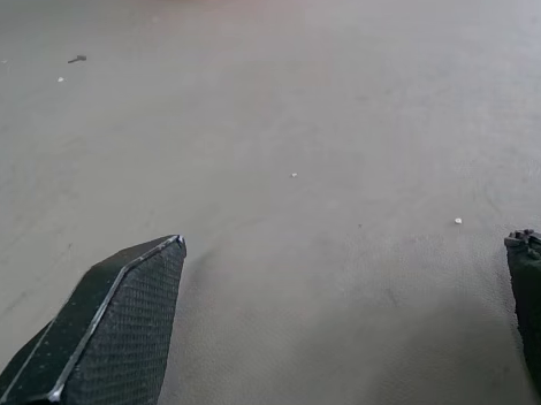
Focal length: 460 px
Taking the point at (477,397) as the reference, the point at (207,56) is farther away by 11 cm.
Taking the point at (432,335) as the reference, the point at (342,105) is farther away by 6 cm.
Taking the point at (198,339) as the reference, the point at (365,107) is farther away by 5 cm.
